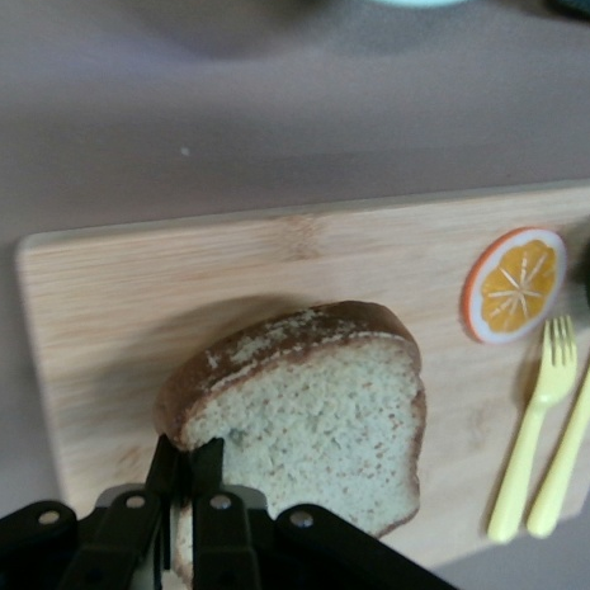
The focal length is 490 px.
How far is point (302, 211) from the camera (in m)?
0.188
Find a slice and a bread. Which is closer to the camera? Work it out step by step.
Slice: at (514, 284), depth ≈ 22.5 cm
Bread: at (311, 393), depth ≈ 15.8 cm
Depths: 15.8 < 22.5
Answer: bread
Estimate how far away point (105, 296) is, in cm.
17.1
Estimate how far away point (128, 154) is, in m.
0.168
